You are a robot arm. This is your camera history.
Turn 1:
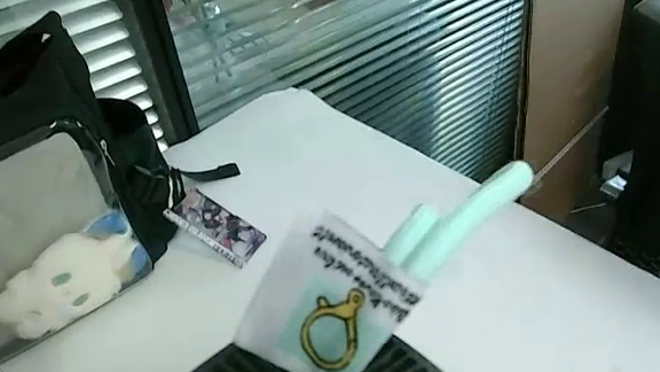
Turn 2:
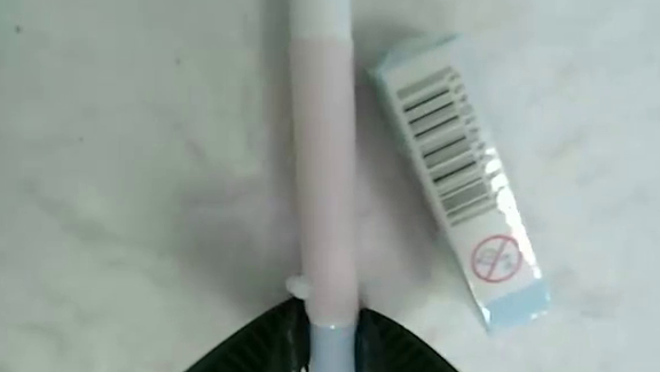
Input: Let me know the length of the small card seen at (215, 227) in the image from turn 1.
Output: About 96 millimetres, I think.
